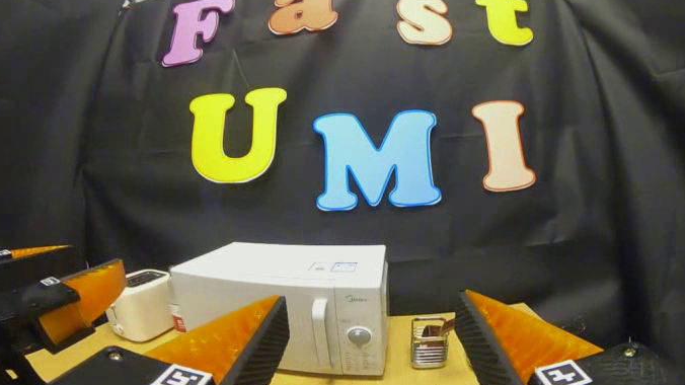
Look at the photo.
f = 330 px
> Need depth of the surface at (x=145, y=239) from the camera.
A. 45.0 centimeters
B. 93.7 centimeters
B.
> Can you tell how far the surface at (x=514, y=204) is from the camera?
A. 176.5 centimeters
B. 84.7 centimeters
B.
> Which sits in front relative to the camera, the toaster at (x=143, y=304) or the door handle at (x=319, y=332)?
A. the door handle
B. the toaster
A.
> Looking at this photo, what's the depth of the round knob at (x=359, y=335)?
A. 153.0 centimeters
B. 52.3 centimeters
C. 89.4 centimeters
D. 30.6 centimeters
B.
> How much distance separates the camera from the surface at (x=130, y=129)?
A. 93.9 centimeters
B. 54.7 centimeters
A.
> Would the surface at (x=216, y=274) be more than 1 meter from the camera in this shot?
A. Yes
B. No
B.
